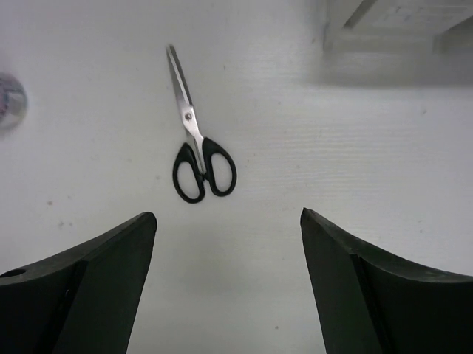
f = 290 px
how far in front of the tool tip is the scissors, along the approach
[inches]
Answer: It's 5.1 in.
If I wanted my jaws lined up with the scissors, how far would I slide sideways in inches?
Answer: About 1.1 in left, I think.
